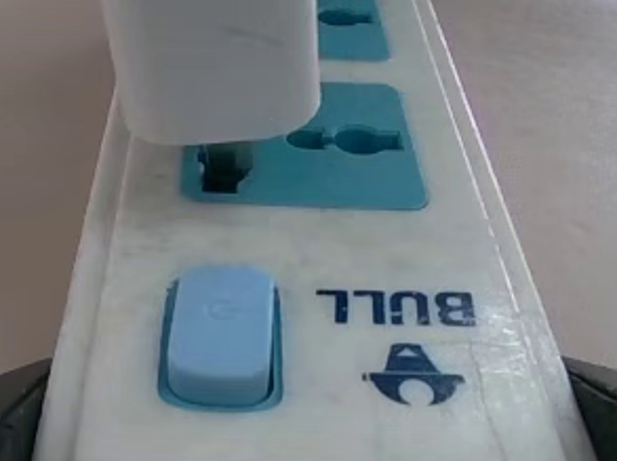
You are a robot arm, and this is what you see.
Q: what depth is pixel <392, 432> at
A: 8.3 centimetres
Q: How much distance separates the camera from the blue switch located at <215, 337>?
A: 8.6 centimetres
Q: the depth at the power strip located at <314, 382>?
A: 8.8 centimetres
